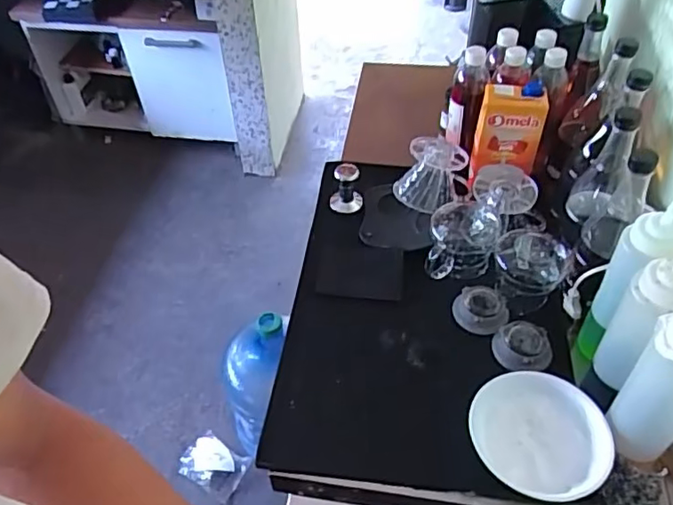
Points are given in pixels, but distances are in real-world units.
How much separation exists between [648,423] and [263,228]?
67.16 inches

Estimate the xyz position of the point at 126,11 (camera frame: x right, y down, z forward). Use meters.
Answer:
(-0.771, -0.887, 2.131)

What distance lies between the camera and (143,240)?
7.541ft

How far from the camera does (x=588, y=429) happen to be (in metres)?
0.709

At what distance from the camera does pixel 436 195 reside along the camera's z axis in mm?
995

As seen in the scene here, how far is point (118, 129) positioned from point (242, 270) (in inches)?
41.94

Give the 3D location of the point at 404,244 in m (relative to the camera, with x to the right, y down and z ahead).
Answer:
(0.111, -0.012, 0.964)

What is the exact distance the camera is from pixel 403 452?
74.4 centimetres

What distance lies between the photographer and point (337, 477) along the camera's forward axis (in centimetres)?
72.5

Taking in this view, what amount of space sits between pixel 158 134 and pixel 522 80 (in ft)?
6.519

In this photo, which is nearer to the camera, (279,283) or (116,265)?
(279,283)

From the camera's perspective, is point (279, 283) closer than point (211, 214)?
Yes

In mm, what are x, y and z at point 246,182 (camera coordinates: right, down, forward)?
(-387, -300, 2510)

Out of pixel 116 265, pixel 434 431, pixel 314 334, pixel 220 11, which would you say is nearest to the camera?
pixel 434 431

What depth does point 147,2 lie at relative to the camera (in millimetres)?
2043

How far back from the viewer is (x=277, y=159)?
8.493 feet

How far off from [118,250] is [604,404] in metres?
1.947

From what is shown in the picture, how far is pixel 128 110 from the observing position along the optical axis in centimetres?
265.5

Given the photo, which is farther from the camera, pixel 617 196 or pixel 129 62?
pixel 129 62

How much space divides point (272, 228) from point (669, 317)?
1.712 m

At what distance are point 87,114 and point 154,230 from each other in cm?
79.6

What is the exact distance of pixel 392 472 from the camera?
725 mm

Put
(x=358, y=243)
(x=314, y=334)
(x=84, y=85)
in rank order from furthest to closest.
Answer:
(x=84, y=85)
(x=358, y=243)
(x=314, y=334)
